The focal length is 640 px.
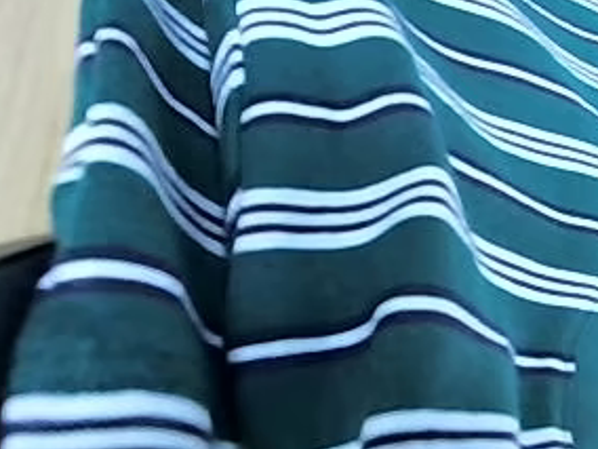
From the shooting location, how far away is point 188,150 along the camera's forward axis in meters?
0.104

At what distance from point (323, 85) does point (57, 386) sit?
0.066m

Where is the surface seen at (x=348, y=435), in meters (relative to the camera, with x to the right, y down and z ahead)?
(0.006, 0.025, 0.078)

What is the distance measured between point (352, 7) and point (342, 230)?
0.064 metres

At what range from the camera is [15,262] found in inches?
2.90

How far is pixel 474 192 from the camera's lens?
0.474ft

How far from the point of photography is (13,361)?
72 millimetres

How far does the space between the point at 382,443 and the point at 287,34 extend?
0.240ft

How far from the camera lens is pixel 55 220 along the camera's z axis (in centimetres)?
8.7

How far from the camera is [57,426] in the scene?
6.9cm

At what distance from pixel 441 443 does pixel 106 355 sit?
0.141 feet

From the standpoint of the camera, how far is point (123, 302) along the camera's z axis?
7.7 cm

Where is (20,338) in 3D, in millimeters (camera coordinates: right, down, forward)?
(-31, 13, 73)

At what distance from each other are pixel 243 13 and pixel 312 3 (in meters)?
0.015

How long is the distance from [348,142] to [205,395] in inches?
1.81

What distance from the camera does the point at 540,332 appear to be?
5.22 inches

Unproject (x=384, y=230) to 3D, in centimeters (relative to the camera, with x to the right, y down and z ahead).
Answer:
(1.2, 0.1, 9.2)

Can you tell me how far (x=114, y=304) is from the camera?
7.6cm
